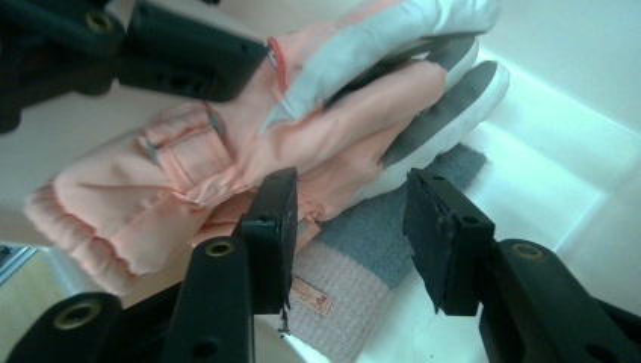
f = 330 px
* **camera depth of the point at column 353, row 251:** 181 millimeters.
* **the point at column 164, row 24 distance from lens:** 87 millimeters.
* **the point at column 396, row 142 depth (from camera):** 175 millimeters.
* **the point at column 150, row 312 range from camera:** 63 millimeters.
